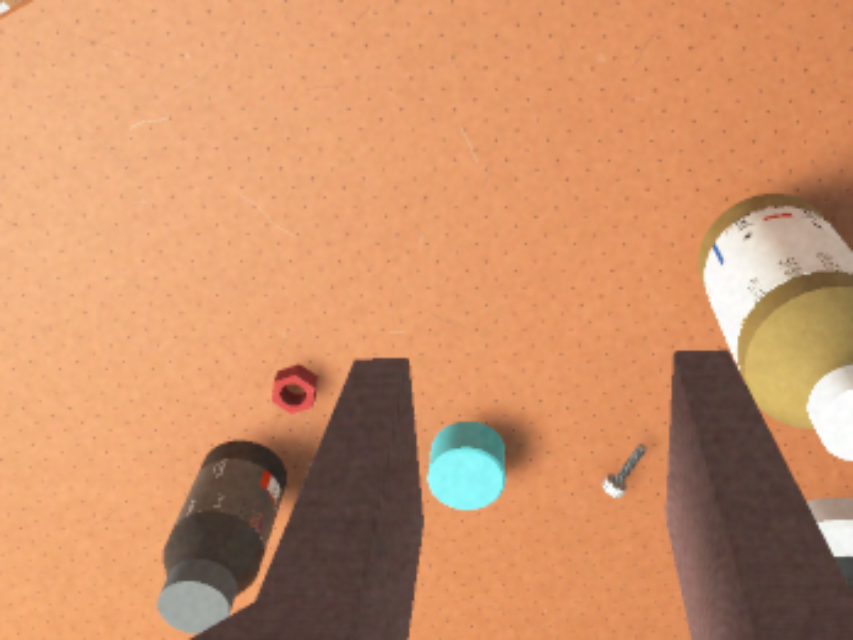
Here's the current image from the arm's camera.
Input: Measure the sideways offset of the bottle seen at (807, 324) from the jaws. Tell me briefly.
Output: For the bottle seen at (807, 324): 10 cm to the right.
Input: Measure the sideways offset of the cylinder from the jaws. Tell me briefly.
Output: For the cylinder: 3 cm to the left.
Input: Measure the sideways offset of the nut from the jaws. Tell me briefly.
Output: For the nut: 11 cm to the left.
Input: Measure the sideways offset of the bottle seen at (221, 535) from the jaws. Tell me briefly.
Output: For the bottle seen at (221, 535): 13 cm to the left.
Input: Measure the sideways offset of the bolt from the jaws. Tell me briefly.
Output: For the bolt: 5 cm to the right.
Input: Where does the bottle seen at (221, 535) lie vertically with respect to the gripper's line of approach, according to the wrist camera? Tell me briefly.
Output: Around 22 cm down, I think.
